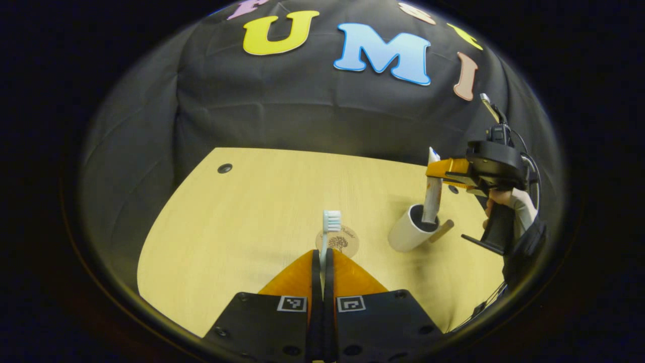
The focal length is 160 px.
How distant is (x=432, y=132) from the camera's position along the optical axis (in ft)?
2.13

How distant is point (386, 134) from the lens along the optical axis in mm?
704

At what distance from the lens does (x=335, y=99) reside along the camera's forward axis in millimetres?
630

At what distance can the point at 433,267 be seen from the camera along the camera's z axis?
259 mm

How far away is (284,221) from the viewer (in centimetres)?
35.7

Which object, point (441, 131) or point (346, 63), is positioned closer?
point (346, 63)

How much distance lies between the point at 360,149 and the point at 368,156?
0.06m

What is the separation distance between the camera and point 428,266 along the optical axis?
0.26m

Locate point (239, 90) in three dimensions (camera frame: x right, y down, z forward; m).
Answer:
(-0.420, -0.536, 0.601)

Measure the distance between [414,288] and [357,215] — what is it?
246 mm

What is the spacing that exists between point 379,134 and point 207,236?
31.81 inches

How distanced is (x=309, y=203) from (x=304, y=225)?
0.08 meters

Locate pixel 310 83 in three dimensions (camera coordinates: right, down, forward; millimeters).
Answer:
(-53, -511, 592)

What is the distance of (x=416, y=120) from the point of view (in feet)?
2.07

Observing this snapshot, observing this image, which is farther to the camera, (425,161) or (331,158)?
(425,161)

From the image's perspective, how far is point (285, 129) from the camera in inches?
28.88

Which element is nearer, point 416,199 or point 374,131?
point 416,199

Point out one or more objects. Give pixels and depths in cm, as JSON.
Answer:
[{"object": "round coaster", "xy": [338, 242], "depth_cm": 31.5}, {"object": "desktop", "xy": [242, 211], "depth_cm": 37.9}]
